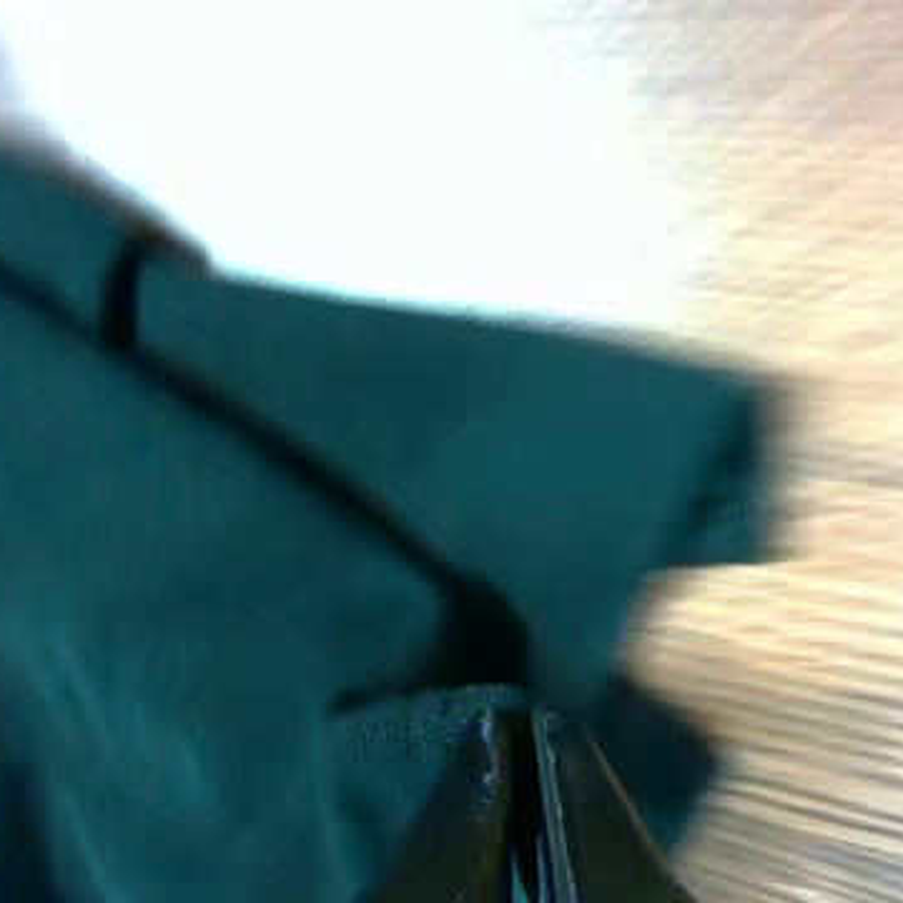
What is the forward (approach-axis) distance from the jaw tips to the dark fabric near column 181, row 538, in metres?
0.060 m.
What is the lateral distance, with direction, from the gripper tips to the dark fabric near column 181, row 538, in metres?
Left by 0.067 m.
